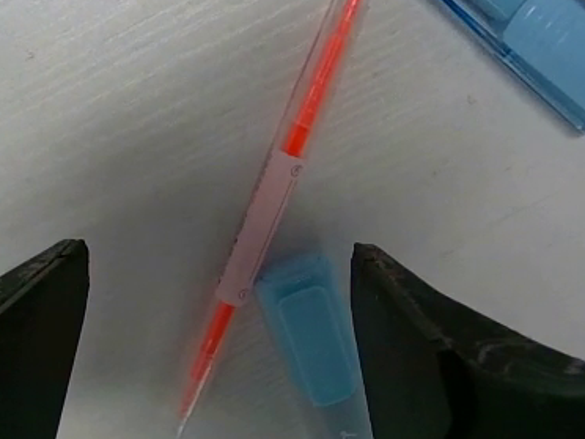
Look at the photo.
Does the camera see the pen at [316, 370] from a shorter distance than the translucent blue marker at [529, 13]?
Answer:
nope
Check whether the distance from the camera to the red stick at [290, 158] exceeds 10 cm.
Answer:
yep
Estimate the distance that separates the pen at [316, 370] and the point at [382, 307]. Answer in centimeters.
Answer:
approx. 7.8 cm
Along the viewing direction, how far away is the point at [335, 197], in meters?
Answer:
approx. 0.184 m
